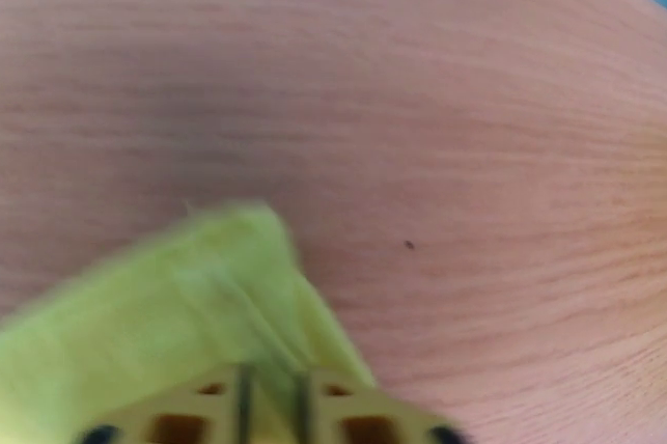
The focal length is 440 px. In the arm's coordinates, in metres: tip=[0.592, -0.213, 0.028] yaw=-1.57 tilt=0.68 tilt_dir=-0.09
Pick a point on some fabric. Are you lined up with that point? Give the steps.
Fabric: at (210, 294)
Where the gripper would land if it went straight down: (289, 379)
Gap right in the image ≈ -0.018 m
Gap up in the image ≈ 0.021 m
Image right, in the arm's axes = (cos(yaw), sin(yaw)) = (cos(-1.57), sin(-1.57)) = (0.001, -1.000)
Image up, in the arm's axes = (-sin(yaw), cos(yaw)) = (1.000, 0.001)
Move = gap right · image right + gap up · image up = -0.018 · (0.001, -1.000) + 0.021 · (1.000, 0.001) = (0.021, 0.018) m
Target = tip + move = (0.592, -0.213) + (0.021, 0.018) = (0.613, -0.195) m
Distance to move = √(0.021² + 0.018²) = 0.028 m
Lined up (within 0.02 m)? 0.028 ≥ 0.02, so no
